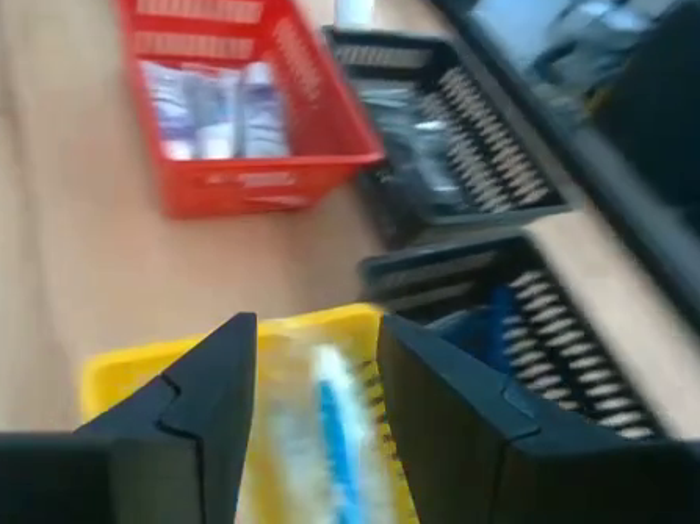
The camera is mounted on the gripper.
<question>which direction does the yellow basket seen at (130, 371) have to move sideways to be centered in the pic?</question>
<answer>Right.</answer>
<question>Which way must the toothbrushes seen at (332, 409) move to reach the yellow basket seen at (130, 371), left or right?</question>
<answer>Left.</answer>
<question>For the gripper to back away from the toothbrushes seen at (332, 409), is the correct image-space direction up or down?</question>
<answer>Up.</answer>
